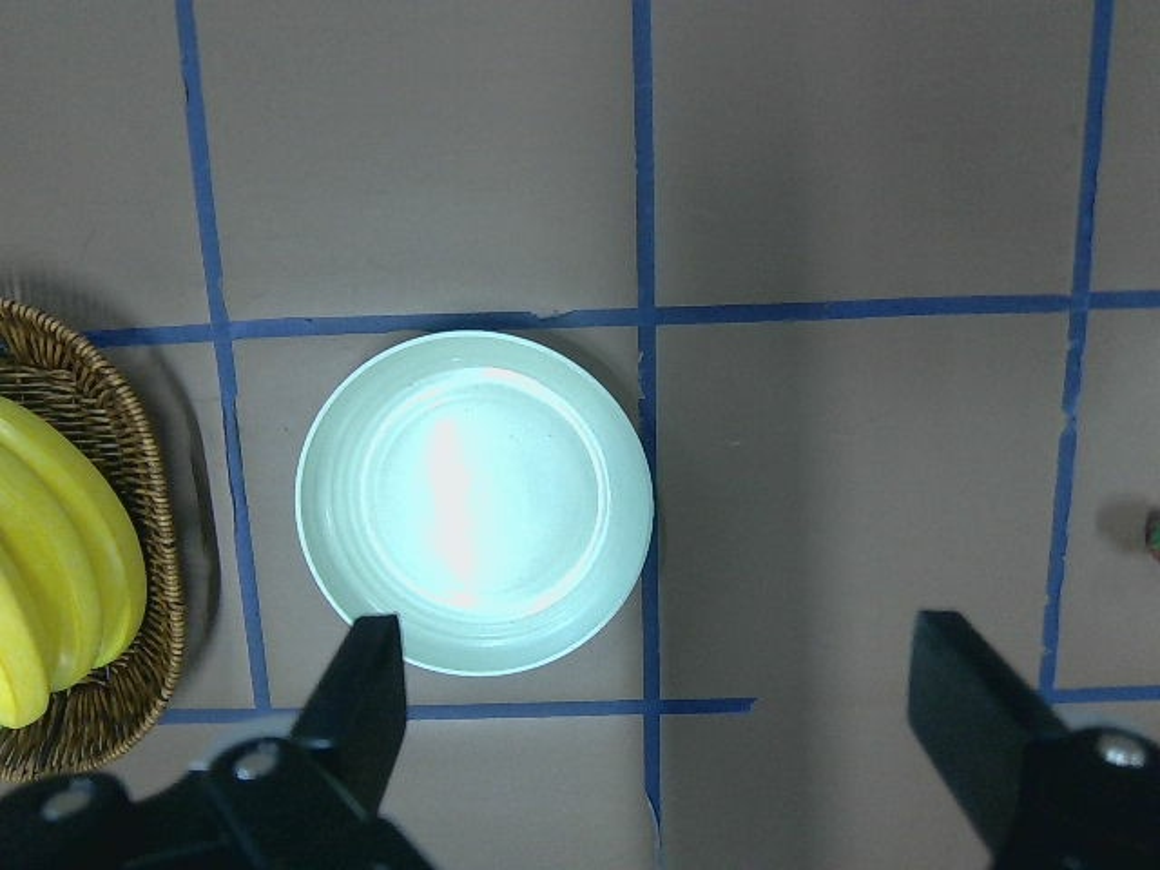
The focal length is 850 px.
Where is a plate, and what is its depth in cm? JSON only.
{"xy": [473, 488], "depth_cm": 48.6}
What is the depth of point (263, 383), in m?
0.48
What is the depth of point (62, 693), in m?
0.51
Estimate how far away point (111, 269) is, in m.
0.47
